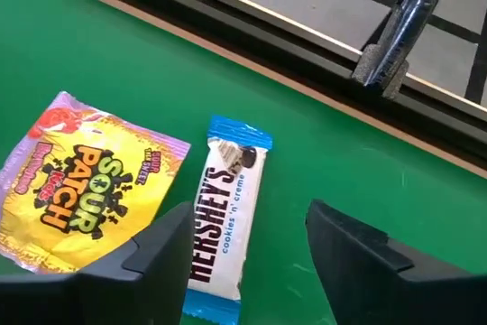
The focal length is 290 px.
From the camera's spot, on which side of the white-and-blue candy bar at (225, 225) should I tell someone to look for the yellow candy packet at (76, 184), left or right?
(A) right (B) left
(B) left
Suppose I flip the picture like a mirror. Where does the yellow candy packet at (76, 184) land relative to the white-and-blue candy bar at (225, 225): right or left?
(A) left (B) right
(B) right
